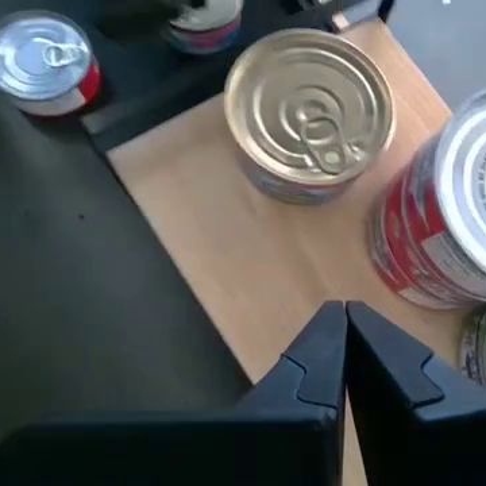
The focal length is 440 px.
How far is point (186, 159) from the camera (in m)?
0.256
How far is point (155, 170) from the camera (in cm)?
25.1
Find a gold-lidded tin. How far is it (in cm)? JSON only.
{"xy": [309, 110], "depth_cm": 22.0}
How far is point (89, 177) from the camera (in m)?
0.390
